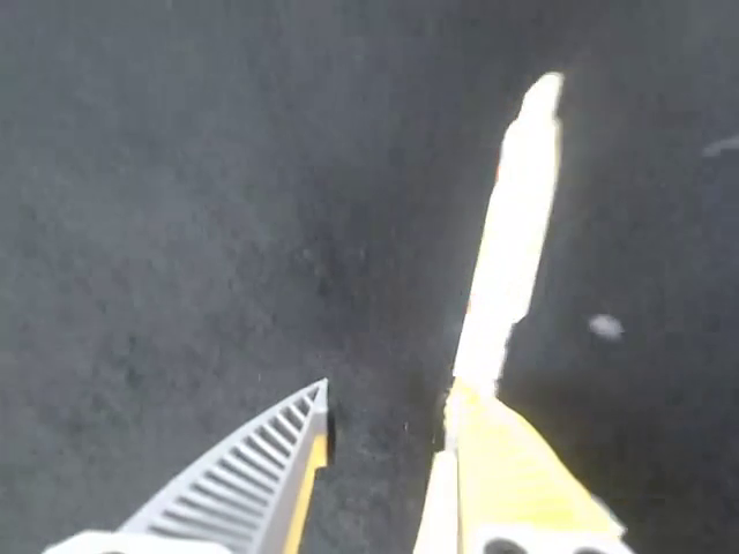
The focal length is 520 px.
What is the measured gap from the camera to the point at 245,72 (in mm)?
151

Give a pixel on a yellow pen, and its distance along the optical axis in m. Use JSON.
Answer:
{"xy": [508, 242], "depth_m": 0.150}

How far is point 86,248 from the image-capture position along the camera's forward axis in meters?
0.159

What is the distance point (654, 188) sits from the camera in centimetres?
14.9

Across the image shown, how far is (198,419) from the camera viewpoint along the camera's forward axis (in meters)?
0.162

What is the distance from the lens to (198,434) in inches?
6.41

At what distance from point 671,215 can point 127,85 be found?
0.160 metres

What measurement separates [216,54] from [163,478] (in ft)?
0.424

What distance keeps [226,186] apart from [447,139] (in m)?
0.066

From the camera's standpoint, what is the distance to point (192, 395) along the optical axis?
162mm

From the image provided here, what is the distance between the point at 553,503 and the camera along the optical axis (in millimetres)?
82

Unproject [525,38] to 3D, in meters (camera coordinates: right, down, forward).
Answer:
(0.047, -0.065, 0.147)

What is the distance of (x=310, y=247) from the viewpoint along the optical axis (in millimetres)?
154

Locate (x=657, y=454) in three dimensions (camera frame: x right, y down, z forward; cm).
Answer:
(8.7, 5.3, 15.3)

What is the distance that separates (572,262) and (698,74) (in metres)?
0.063
